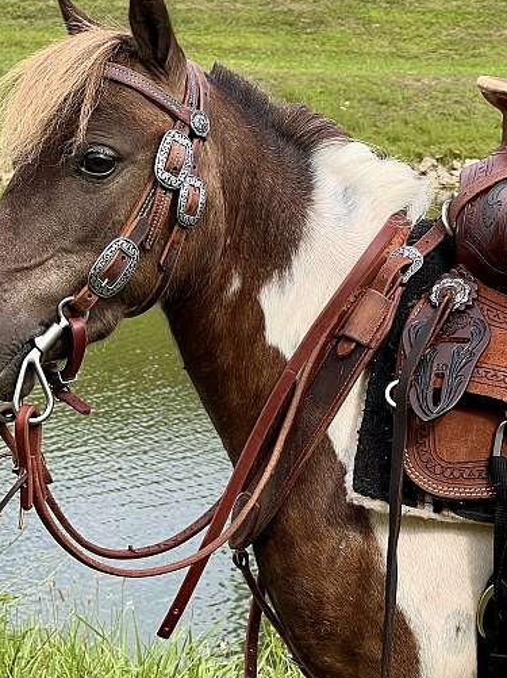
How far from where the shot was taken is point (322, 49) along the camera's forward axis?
2716 centimetres

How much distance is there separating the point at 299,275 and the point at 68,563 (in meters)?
4.40

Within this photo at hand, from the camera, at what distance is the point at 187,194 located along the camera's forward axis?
97.0 inches

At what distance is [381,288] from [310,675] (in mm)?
813

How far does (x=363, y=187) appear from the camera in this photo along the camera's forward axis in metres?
2.69

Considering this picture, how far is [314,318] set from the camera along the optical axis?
2603 millimetres

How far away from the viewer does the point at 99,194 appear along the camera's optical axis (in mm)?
2469

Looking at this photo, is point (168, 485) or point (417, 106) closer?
point (168, 485)

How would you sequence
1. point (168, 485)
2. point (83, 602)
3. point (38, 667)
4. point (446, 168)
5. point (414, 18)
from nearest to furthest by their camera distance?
point (38, 667)
point (83, 602)
point (168, 485)
point (446, 168)
point (414, 18)

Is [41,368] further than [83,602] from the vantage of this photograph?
No

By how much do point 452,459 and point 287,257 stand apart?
1.76 ft

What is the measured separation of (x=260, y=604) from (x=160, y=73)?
45.3 inches

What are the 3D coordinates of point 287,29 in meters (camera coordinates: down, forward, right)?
(-6.87, 28.75, 0.74)

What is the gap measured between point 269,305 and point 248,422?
0.25 meters

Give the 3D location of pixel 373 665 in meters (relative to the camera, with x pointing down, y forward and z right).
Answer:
(0.64, 2.49, 0.24)

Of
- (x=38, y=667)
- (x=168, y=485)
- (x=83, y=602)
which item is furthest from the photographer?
(x=168, y=485)

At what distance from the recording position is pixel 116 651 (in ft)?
14.9

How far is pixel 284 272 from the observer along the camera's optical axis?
2.63 meters

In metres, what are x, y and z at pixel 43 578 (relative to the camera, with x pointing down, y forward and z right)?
(1.22, 6.41, -1.06)

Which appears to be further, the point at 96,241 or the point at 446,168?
the point at 446,168

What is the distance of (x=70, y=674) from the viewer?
421cm

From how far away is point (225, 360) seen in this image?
2.64 meters

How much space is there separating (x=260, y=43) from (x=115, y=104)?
2527 cm
